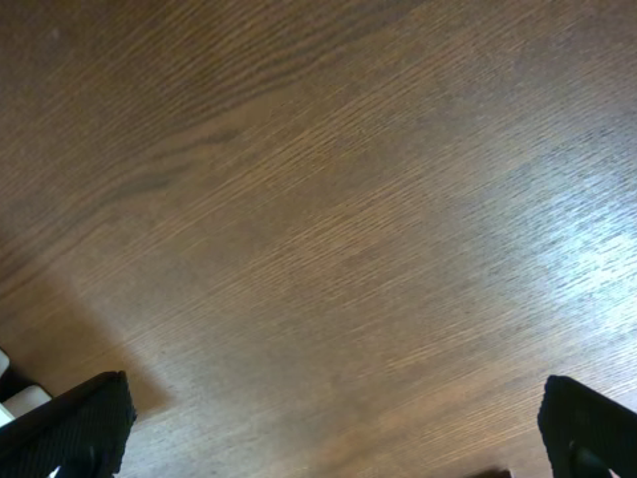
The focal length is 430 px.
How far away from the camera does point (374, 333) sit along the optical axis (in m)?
0.290

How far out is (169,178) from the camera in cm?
25.9

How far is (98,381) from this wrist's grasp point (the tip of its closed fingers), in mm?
48

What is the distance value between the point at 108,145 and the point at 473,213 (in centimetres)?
21.7

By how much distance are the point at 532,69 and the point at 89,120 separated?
24.4 centimetres

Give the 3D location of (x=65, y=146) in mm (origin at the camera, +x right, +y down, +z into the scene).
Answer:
(-150, -55, 258)

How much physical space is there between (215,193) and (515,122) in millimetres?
174

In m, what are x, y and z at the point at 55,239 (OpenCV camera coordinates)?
(-0.172, 0.000, 0.285)

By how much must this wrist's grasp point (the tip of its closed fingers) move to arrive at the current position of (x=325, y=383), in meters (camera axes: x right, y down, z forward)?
(0.003, 0.069, 0.216)

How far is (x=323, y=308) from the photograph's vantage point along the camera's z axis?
0.286m

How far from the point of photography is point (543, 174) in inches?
9.27

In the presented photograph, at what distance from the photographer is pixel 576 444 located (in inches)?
3.14

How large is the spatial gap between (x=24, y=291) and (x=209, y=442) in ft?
0.585

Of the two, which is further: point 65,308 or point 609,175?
point 65,308

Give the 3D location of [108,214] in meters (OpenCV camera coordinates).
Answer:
(-0.132, -0.015, 0.273)

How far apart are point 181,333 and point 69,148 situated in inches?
5.49

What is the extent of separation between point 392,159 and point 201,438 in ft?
0.876

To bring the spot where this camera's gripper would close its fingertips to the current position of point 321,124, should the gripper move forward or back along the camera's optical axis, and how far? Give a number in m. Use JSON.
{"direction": "forward", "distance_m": 0.142}

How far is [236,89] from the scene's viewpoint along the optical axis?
23.4 centimetres

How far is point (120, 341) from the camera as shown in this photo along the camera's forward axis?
31.5cm

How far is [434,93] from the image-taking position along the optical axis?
224 millimetres

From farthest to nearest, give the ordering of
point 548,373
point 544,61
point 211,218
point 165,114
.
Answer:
point 548,373 → point 211,218 → point 165,114 → point 544,61

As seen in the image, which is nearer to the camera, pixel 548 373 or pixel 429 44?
pixel 429 44

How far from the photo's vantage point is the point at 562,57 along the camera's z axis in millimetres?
211

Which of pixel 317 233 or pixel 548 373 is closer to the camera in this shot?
pixel 317 233

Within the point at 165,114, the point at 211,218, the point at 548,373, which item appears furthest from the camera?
the point at 548,373

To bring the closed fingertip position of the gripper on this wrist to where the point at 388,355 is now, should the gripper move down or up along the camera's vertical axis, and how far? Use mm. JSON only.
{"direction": "down", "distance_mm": 46}
